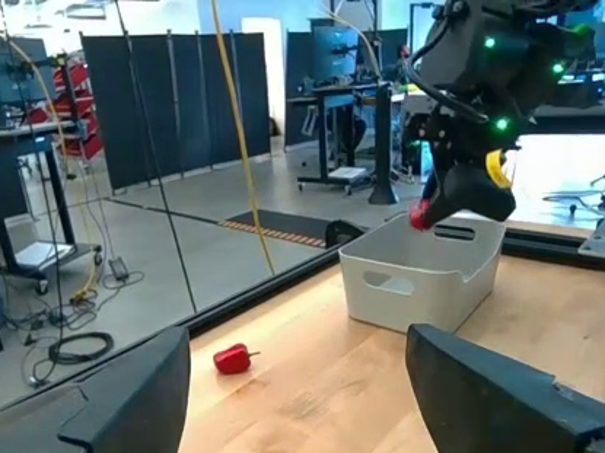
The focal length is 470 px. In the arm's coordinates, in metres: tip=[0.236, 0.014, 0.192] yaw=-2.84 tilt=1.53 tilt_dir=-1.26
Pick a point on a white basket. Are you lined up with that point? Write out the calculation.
White basket: at (417, 274)
Where the gripper would land if it went straight down: below the picture
Error right in the picture ≈ 0.147 m
Error up in the picture ≈ 0.352 m
Picture right, in the arm's axes = (cos(yaw), sin(yaw)) = (cos(-2.84), sin(-2.84)) = (-0.955, -0.297)
Picture up, in the arm's axes = (-sin(yaw), cos(yaw)) = (0.297, -0.955)
Move = error right × picture right + error up × picture up = 0.147 × (-0.955, -0.297) + 0.352 × (0.297, -0.955) = (-0.036, -0.380) m
Target = tip + move = (0.236, 0.014) + (-0.036, -0.380) = (0.200, -0.366) m
Length of the move = √((-0.036)² + (-0.380)²) = 0.382 m
Lined up (within 0.02 m)? 0.382 ≥ 0.02, so no
